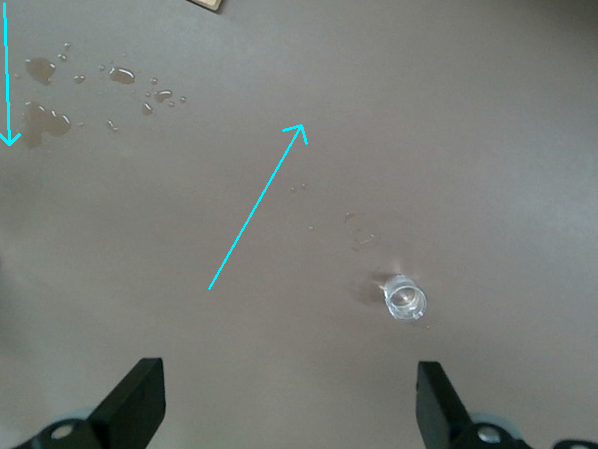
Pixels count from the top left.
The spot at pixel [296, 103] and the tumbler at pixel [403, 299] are 310 millimetres apart.
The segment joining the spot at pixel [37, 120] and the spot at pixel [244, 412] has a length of 507 millimetres.
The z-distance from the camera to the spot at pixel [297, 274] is 619 millimetres.
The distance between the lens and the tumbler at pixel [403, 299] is 615 millimetres.
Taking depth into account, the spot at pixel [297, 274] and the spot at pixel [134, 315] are 246 millimetres apart.
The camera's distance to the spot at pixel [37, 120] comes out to 605 millimetres.
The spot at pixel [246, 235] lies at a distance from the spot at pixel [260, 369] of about 202 millimetres.
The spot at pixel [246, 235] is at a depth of 614 millimetres.
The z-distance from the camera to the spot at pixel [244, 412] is 659 millimetres.
